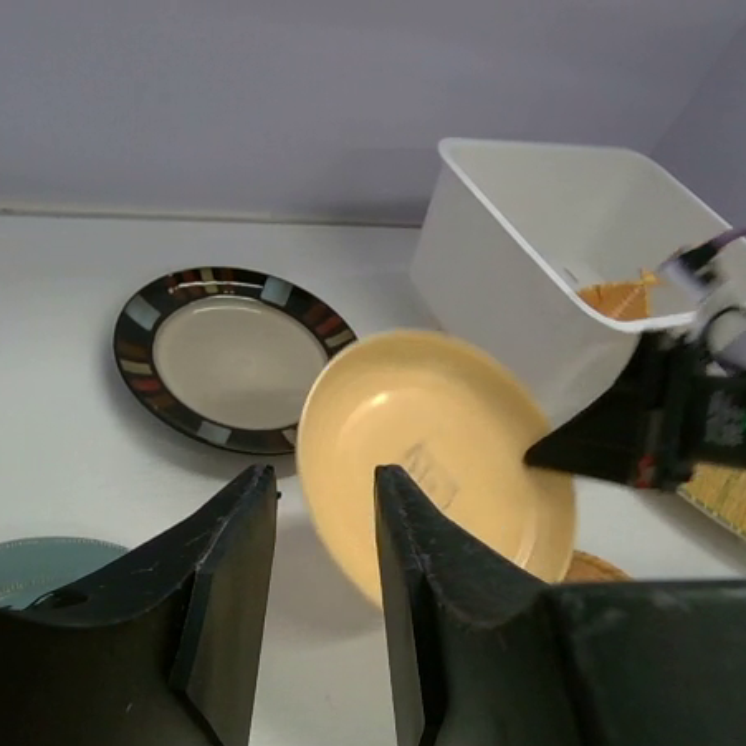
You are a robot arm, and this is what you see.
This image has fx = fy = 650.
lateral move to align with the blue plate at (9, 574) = 8 in left
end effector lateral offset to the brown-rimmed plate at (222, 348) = 4 in left
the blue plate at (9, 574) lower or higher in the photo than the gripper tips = lower
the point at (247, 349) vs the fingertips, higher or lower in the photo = higher
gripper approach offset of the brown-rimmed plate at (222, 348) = 13 in
